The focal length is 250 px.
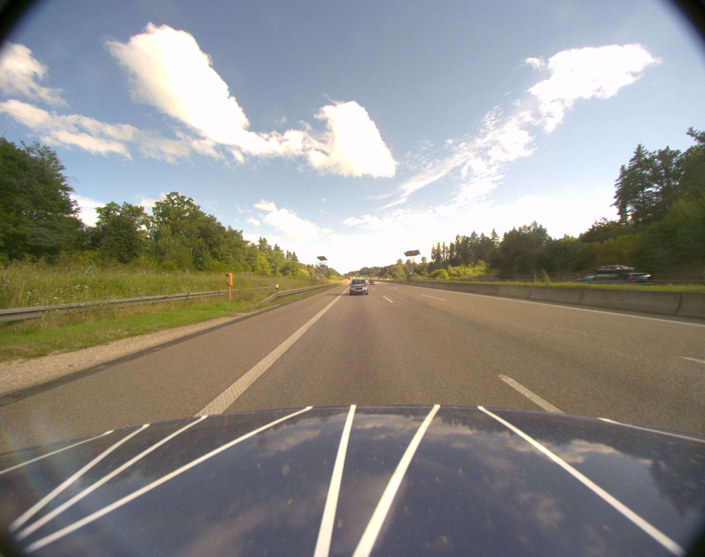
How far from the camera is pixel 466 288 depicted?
24497mm

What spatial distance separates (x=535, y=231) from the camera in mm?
48556

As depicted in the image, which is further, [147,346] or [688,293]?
[688,293]

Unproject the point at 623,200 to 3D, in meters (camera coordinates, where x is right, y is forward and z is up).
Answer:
(82.89, 76.20, 24.94)

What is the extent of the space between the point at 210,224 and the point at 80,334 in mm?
74268

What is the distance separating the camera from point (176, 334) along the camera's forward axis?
26.0 feet

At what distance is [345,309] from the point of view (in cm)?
1359

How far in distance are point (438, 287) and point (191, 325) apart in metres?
29.5

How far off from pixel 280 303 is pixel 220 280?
26.1 feet

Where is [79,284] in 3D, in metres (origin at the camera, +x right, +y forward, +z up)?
(-13.03, 11.73, -0.15)

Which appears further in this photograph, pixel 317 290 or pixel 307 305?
pixel 317 290

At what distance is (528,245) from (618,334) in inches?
1965

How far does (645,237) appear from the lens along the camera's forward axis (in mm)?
28450

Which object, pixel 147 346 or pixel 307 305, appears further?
pixel 307 305

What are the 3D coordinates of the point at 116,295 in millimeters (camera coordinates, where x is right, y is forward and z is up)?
(-11546, 12024, -683)

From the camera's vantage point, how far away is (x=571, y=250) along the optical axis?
41534mm

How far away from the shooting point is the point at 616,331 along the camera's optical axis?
6.86 m

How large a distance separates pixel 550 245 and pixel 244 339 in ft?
178

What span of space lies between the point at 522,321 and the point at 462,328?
2.72m

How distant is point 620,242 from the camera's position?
3399 cm

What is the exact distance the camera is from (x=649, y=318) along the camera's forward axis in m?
8.50

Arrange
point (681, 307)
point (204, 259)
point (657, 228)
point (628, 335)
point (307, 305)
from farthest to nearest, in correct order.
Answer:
point (204, 259) → point (657, 228) → point (307, 305) → point (681, 307) → point (628, 335)

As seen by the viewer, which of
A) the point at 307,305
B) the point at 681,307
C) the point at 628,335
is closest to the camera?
the point at 628,335
